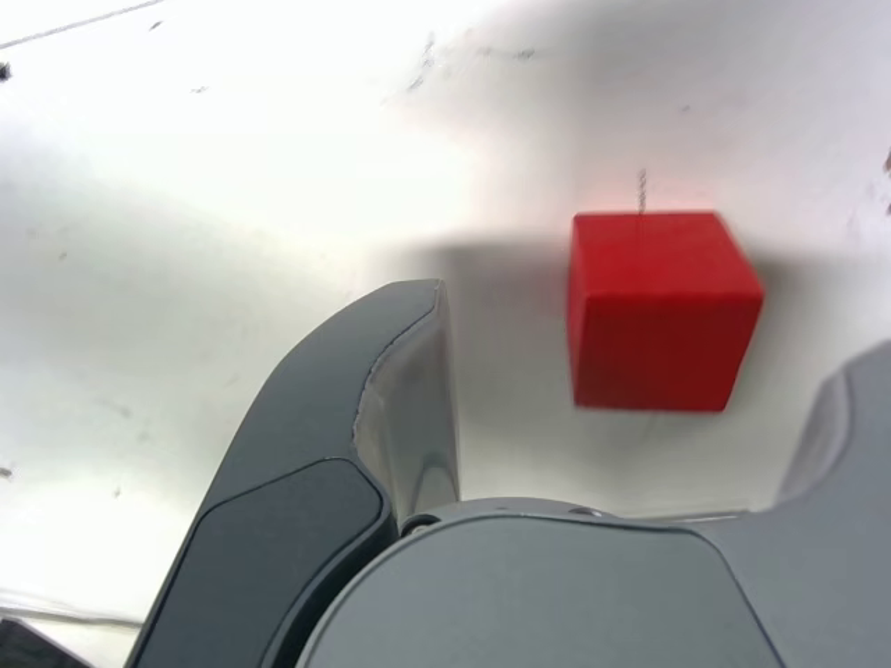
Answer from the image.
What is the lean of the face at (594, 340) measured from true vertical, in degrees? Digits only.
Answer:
88
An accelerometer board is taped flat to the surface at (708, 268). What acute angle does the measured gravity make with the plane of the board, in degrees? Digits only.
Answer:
1
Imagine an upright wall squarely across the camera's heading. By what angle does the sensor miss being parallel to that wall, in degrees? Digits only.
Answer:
50
